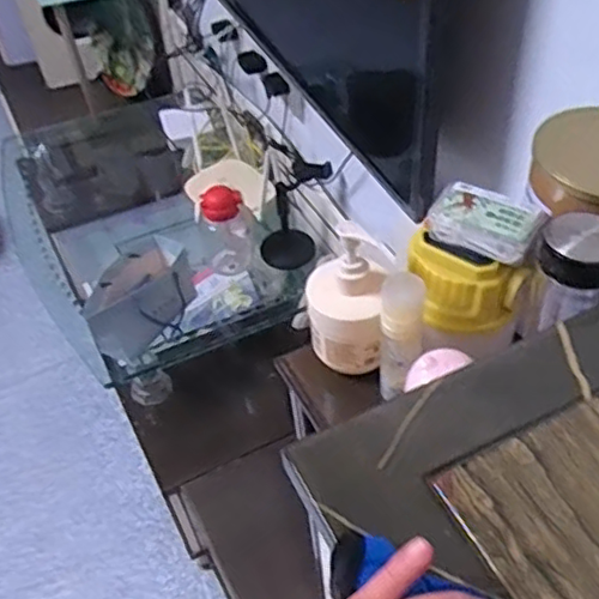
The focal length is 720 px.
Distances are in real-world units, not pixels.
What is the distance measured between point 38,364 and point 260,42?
3.392ft

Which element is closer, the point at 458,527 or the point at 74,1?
the point at 458,527

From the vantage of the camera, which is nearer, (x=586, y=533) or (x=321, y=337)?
(x=586, y=533)

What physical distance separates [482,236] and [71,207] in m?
1.611

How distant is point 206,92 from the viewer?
1.884m

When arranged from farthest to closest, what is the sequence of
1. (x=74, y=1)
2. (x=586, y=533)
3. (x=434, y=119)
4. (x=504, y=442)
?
(x=74, y=1) → (x=434, y=119) → (x=504, y=442) → (x=586, y=533)

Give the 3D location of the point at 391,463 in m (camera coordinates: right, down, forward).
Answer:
(0.055, 0.097, 0.420)

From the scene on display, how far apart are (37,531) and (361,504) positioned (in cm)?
143.9

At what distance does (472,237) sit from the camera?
0.571 meters

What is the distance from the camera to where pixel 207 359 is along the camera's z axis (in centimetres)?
165.8

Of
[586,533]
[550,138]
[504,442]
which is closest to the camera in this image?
[586,533]

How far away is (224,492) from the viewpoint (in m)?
1.316

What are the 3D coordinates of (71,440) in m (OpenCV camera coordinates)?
(-0.550, 0.349, 1.837)

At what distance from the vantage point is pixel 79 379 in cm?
196.4

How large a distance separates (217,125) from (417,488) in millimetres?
1414

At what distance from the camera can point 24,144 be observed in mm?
1963

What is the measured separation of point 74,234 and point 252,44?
683 millimetres

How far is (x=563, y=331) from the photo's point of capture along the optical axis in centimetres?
48.4

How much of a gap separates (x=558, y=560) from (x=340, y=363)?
0.301m

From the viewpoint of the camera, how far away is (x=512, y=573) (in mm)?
367

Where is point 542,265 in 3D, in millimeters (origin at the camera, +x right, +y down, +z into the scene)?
(181, -26, 523)

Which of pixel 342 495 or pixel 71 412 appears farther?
pixel 71 412

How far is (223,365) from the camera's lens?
169.7 centimetres
